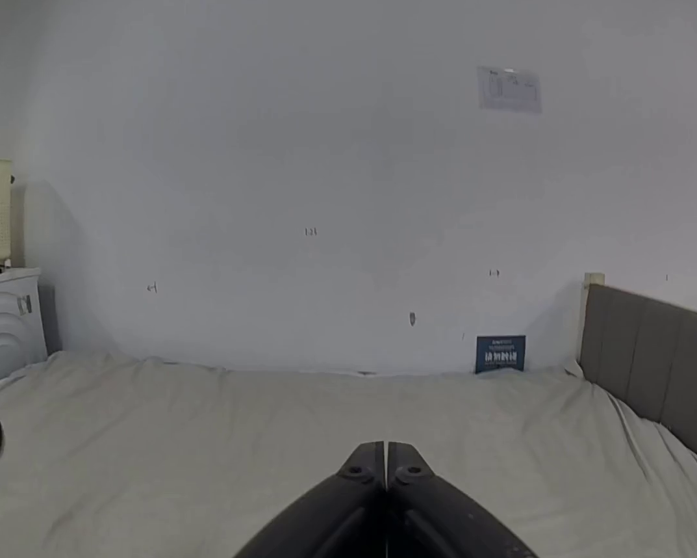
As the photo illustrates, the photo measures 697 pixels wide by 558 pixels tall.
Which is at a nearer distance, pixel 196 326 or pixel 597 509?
pixel 597 509

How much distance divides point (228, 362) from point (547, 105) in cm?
146.5

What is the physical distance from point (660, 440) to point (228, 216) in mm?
1385

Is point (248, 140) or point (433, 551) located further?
point (248, 140)

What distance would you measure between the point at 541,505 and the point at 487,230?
87.0cm

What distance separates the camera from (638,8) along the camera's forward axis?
93.7 cm

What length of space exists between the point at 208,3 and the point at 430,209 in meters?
1.21

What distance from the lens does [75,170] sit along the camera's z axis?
1315 mm

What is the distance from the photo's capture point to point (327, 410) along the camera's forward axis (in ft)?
2.97

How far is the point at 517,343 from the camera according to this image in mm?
1171

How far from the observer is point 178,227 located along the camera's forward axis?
4.163 feet

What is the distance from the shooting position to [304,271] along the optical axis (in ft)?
4.03

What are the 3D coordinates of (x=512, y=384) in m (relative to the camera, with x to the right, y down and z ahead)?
(0.487, 0.316, 1.000)

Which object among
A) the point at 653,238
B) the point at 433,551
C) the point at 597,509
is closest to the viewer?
the point at 433,551

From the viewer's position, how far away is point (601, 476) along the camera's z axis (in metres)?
0.51

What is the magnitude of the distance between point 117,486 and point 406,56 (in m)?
1.41

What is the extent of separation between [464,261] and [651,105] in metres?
1.02

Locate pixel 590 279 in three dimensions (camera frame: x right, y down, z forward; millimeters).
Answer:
(804, -2, 1057)

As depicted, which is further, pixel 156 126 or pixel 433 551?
pixel 156 126

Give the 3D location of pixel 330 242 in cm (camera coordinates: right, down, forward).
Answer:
(-5.8, -11.8, 120.7)

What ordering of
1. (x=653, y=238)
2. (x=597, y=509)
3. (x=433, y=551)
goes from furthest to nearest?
1. (x=653, y=238)
2. (x=597, y=509)
3. (x=433, y=551)

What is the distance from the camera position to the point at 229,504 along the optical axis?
53.6 centimetres

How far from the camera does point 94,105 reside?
4.164ft
